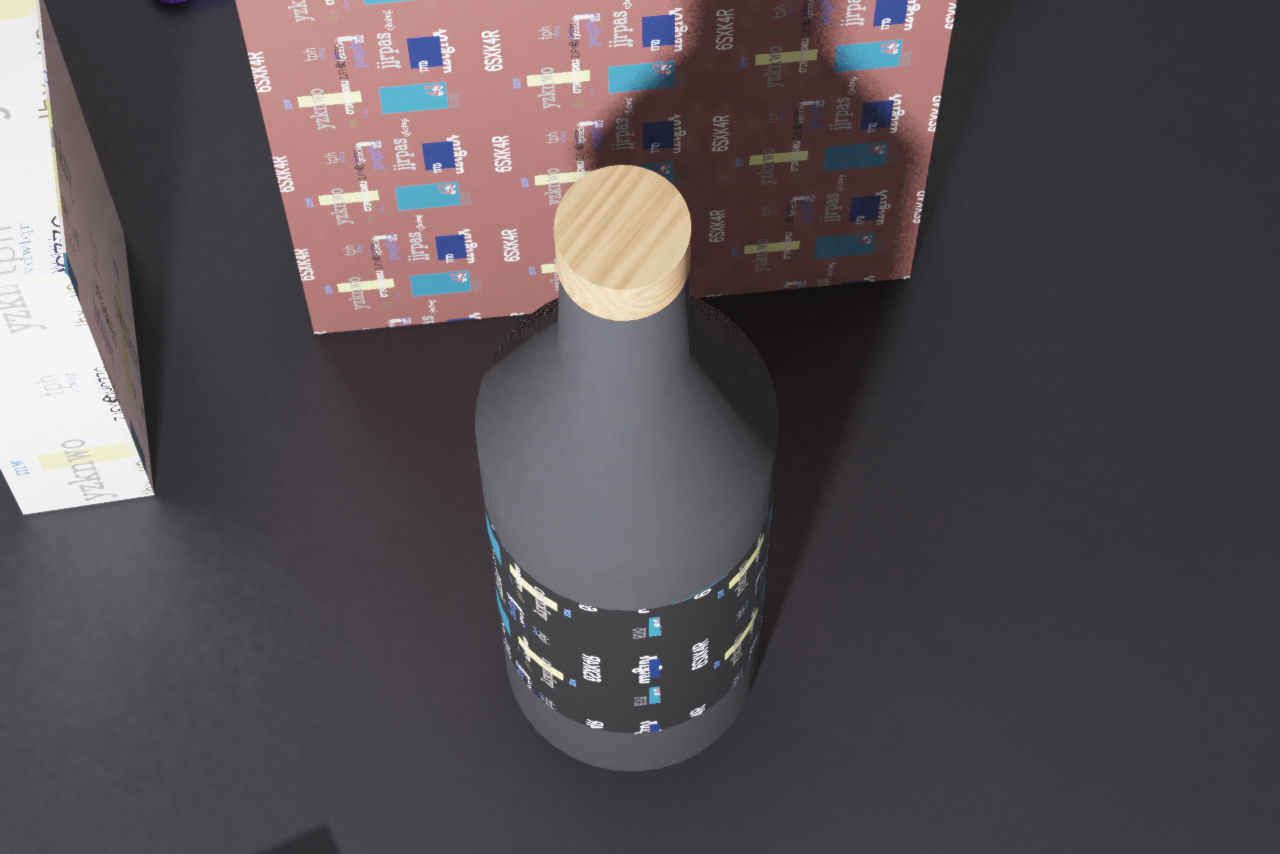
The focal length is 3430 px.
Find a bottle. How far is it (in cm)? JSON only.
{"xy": [628, 488], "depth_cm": 82.5}
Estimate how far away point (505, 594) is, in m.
0.927
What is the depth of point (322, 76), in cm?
91.1
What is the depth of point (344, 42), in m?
0.894
